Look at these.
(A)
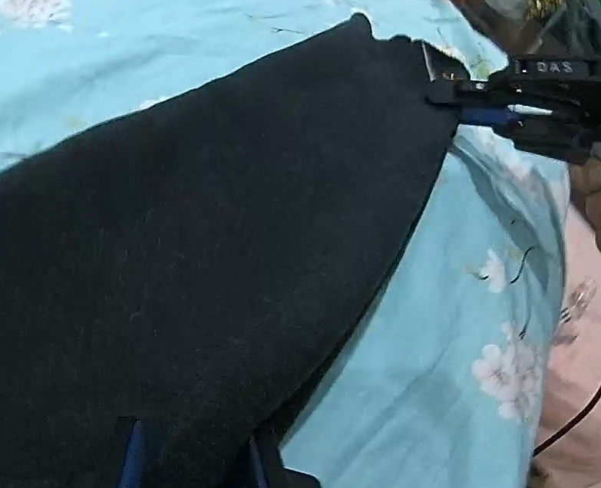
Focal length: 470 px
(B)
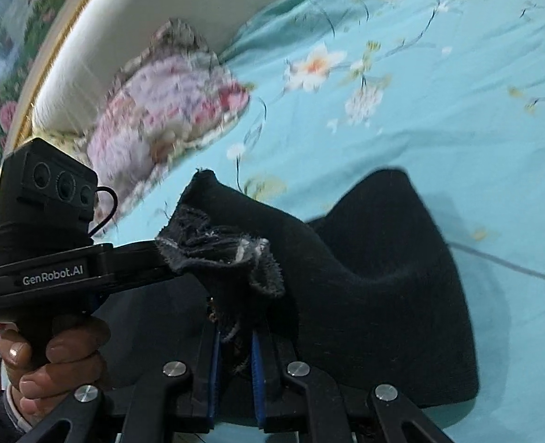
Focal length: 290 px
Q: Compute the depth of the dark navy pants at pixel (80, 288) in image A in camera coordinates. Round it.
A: Around 13 cm.
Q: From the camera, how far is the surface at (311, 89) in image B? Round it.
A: I'd say 35 cm.
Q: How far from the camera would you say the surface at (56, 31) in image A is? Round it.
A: Depth: 23 cm.
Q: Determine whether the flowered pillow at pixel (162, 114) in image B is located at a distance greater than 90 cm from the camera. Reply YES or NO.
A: NO
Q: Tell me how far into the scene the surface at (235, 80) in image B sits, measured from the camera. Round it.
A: 47 cm, roughly.
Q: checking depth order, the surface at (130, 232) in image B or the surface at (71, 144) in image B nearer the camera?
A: Closer: the surface at (130, 232) in image B
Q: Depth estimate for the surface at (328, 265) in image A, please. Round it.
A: It's roughly 18 cm from the lens.
